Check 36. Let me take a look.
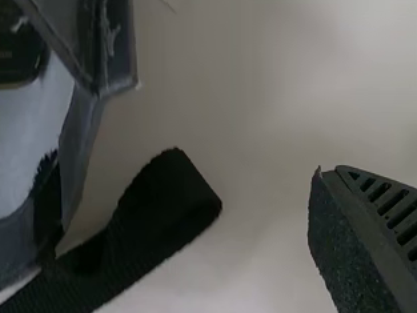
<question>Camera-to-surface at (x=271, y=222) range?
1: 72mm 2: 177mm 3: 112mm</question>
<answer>2</answer>
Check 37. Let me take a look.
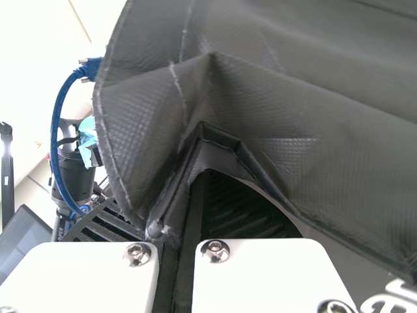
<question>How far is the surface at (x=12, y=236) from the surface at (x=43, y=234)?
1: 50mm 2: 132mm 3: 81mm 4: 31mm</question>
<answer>3</answer>
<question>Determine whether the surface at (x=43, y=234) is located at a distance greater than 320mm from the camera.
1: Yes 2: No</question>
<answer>1</answer>
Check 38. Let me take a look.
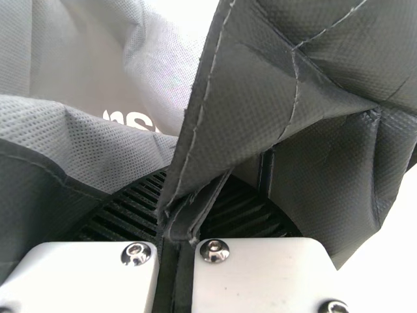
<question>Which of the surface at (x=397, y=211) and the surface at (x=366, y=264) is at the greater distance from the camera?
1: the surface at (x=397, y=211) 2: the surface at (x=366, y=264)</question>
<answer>2</answer>
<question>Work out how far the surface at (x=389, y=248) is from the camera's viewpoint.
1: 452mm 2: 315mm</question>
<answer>2</answer>
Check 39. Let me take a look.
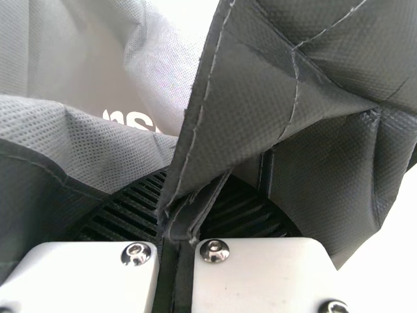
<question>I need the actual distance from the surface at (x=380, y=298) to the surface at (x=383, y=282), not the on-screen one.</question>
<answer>22mm</answer>
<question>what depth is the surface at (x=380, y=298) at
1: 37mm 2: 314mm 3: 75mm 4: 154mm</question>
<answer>2</answer>
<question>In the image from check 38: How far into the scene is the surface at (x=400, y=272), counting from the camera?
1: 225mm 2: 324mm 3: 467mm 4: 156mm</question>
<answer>2</answer>
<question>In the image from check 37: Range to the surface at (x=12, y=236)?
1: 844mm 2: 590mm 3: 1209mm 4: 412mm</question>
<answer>2</answer>
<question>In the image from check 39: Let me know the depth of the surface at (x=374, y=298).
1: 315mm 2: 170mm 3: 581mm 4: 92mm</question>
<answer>1</answer>
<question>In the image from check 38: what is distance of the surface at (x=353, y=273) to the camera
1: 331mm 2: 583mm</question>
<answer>1</answer>
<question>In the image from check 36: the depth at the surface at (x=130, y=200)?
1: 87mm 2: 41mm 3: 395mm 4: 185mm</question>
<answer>4</answer>
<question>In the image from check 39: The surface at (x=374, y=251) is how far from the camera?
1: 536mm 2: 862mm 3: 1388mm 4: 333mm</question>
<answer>4</answer>
